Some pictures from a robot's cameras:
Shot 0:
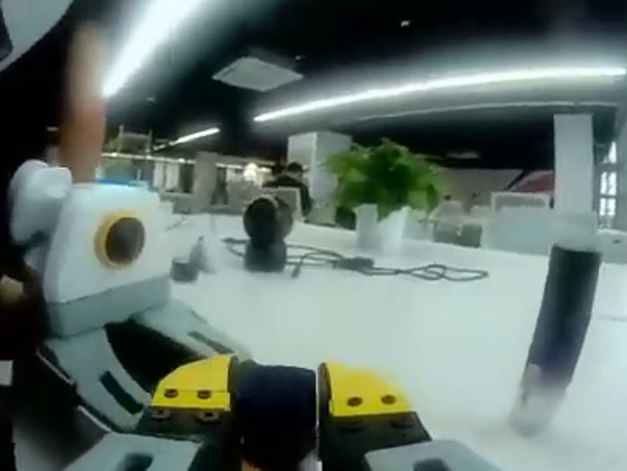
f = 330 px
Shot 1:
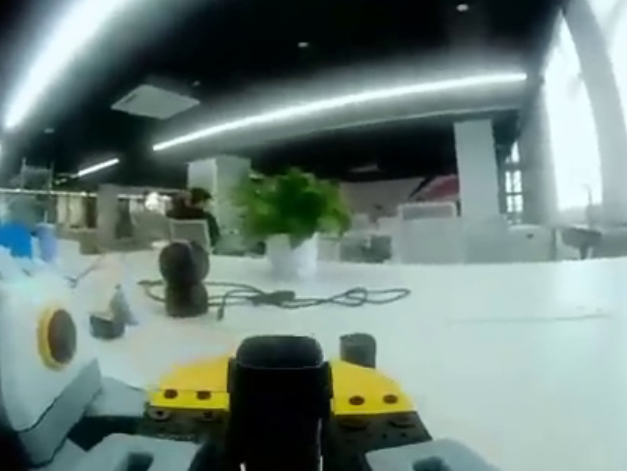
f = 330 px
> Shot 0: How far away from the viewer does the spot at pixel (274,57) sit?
10.8 ft
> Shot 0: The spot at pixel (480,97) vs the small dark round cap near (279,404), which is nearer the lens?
the small dark round cap near (279,404)
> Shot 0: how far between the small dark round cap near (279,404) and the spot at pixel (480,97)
14.9 ft
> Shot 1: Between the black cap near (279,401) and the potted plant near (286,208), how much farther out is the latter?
2.6 ft
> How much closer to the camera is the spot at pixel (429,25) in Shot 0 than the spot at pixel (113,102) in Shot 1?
2.6 ft
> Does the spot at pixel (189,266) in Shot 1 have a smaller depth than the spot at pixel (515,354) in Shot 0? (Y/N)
N
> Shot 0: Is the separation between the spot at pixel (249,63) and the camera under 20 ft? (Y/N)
Y
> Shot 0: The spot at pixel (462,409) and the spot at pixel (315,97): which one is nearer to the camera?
the spot at pixel (462,409)
